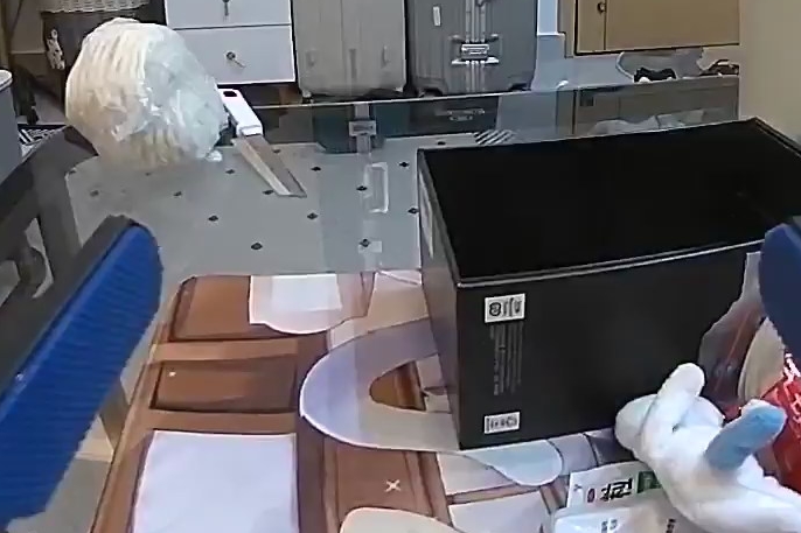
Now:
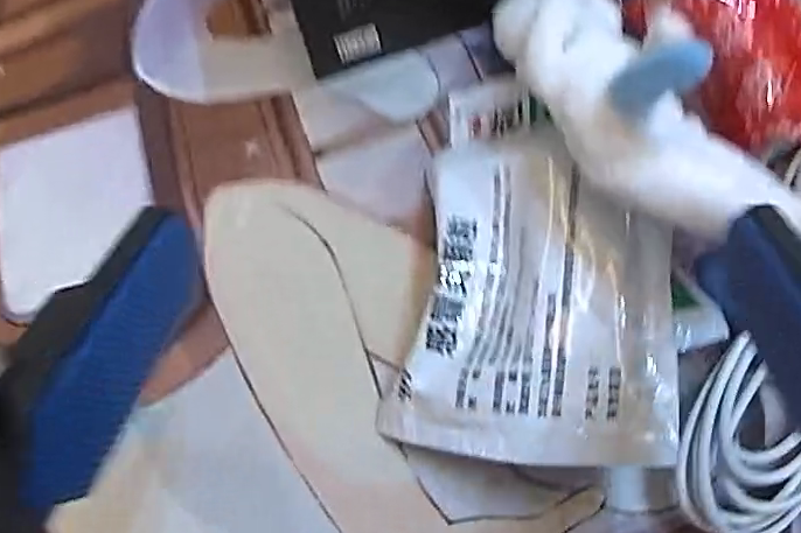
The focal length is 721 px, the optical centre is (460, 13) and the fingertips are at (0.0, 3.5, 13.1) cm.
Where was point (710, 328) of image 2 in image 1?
out of view
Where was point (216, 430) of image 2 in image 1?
out of view
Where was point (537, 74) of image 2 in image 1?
[649, 449]
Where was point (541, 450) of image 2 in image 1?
out of view
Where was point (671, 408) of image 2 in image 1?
out of view
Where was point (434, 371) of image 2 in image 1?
out of view
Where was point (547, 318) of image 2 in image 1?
out of view
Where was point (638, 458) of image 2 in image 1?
out of view
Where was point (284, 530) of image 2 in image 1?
out of view
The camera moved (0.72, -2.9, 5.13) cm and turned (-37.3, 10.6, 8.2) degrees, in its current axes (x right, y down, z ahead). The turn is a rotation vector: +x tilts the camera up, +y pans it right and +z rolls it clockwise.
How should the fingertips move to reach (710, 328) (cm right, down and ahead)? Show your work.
Match in image 1: out of view, so can't triangulate
Depth by eye ≈ 14.7 cm
Right of the camera ≈ 5.7 cm
Down from the camera ≈ 7.2 cm
Offset = (right, down, depth) − fingertips = (5.7, 7.2, 14.7) − (0.0, 3.5, 13.1) = (5.7, 3.7, 1.6) cm
Would closing now pinch that exact spot? no
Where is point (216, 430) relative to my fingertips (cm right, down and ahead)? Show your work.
Match in image 1: out of view, so can't triangulate
Depth by eye ≈ 14.5 cm
Right of the camera ≈ -5.9 cm
Down from the camera ≈ 10.1 cm
Offset = (right, down, depth) − fingertips = (-5.9, 10.1, 14.5) − (0.0, 3.5, 13.1) = (-5.9, 6.6, 1.4) cm
Would closing now pinch that exact spot? no
